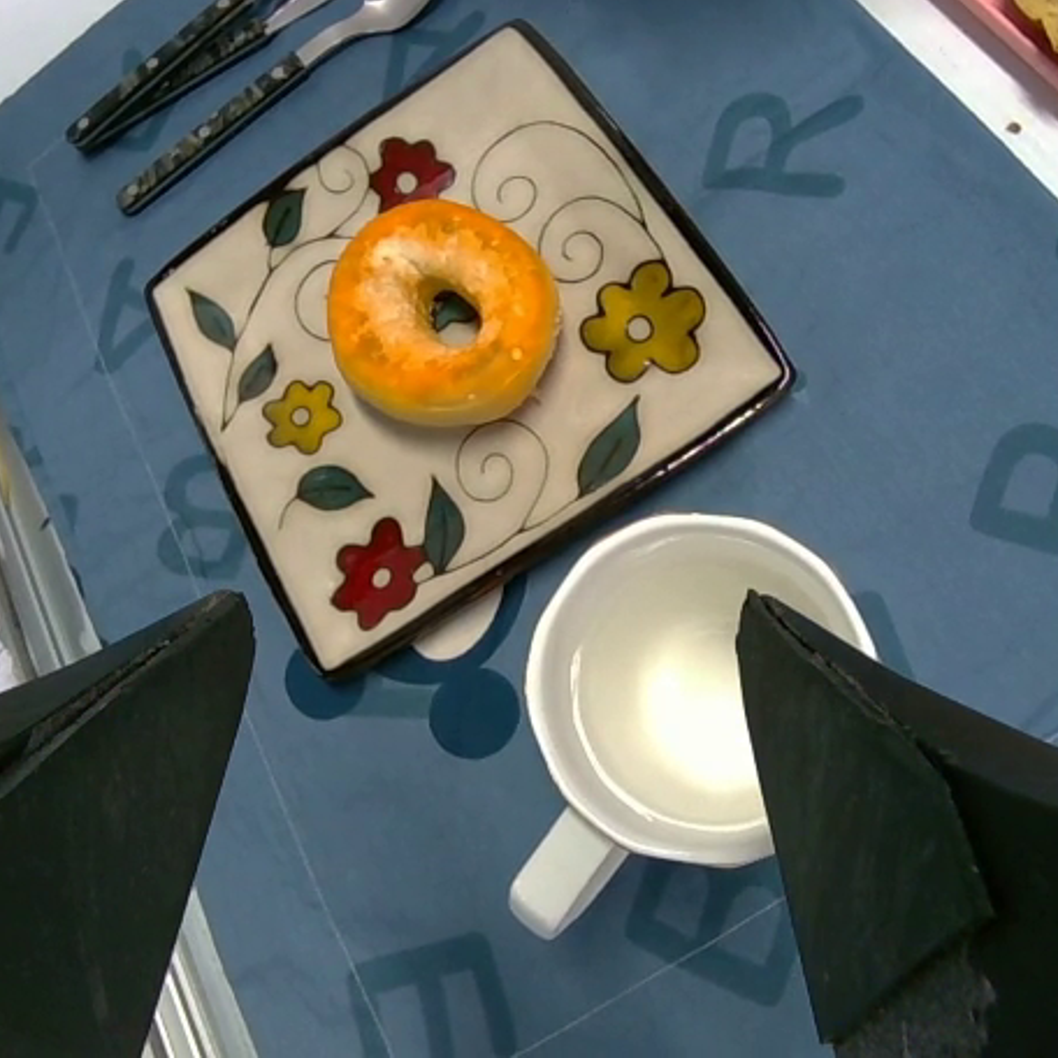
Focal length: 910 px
**If something struck the white mug at pixel (694, 699) on its right as seen in the photo, would the white mug at pixel (694, 699) move toward the middle or the edge of the frame? Format: JSON**
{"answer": "the middle"}

**To push the white mug at pixel (694, 699) away from the bread at pixel (441, 309), which side of the white mug at pixel (694, 699) does my hand go on, left or right, from the camera's view? Format: JSON**
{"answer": "left"}

**Dragging both straight at the camera, does the bread at pixel (441, 309) reach it before the white mug at pixel (694, 699)? Format: JSON**
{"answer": "no"}

